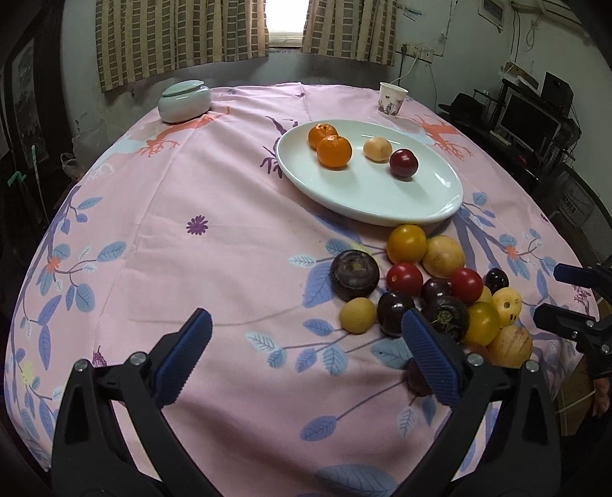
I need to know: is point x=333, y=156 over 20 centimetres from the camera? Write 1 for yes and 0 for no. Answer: 1
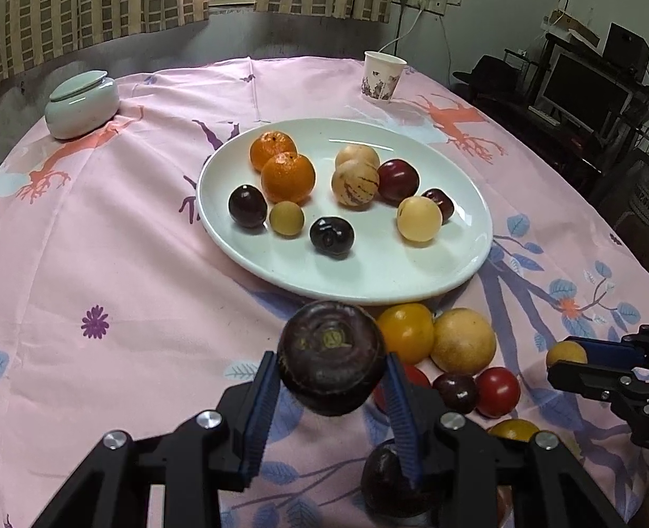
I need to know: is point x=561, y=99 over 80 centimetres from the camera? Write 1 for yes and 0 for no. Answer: 1
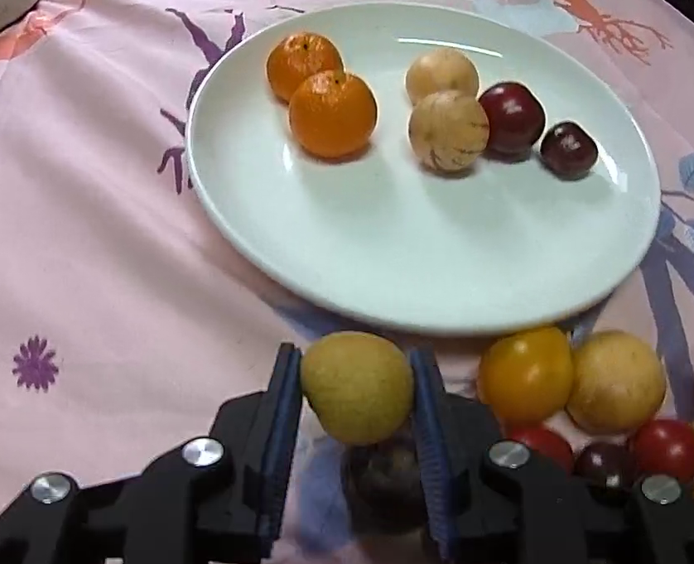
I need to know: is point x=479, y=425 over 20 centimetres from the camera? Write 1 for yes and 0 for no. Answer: 0
